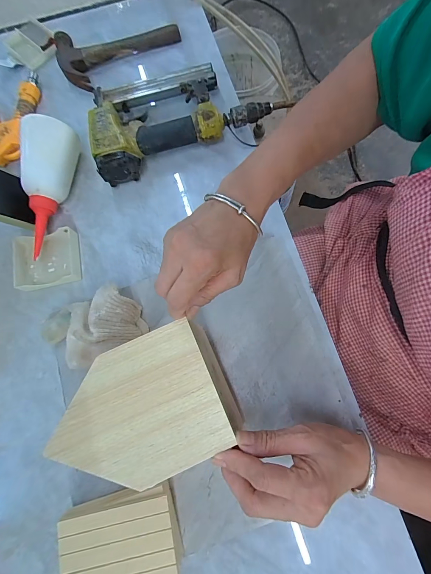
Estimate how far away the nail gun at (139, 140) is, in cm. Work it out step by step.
Opposite edges: (89, 144), (222, 115)
Real span ≈ 18.9 cm
Span in pixels = √((222 − 89)² + (144 − 115)²) = 136 px
Focal length ≈ 280 px
Distance from the camera = focal length × real span ÷ span in pixels = 280 × 18.9 ÷ 136 = 38.9 cm
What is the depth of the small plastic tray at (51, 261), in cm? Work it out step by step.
Opposite edges: (12, 259), (81, 259)
Real span ≈ 8.9 cm
Span in pixels = 81 − 12 = 69 px
Distance from the camera = focal length × real span ÷ span in pixels = 280 × 8.9 ÷ 69 = 36.1 cm
